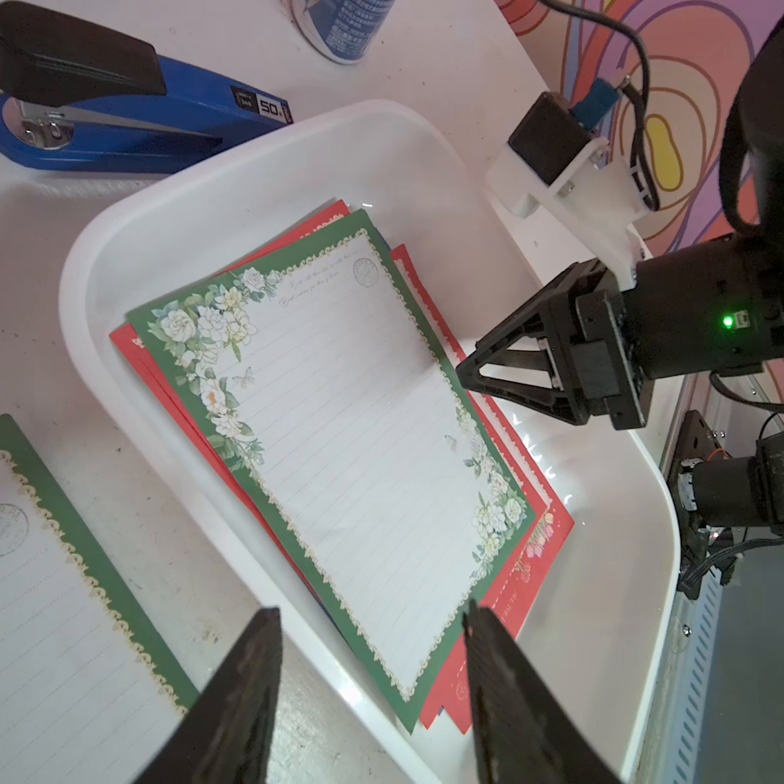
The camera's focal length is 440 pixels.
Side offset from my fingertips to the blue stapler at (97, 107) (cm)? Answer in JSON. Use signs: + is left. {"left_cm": 12.9}
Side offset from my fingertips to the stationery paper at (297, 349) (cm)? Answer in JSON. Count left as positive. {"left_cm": 4.5}
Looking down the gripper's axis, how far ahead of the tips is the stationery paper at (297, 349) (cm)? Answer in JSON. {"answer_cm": 18.6}
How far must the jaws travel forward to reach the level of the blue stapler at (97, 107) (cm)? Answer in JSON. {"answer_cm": 17.5}
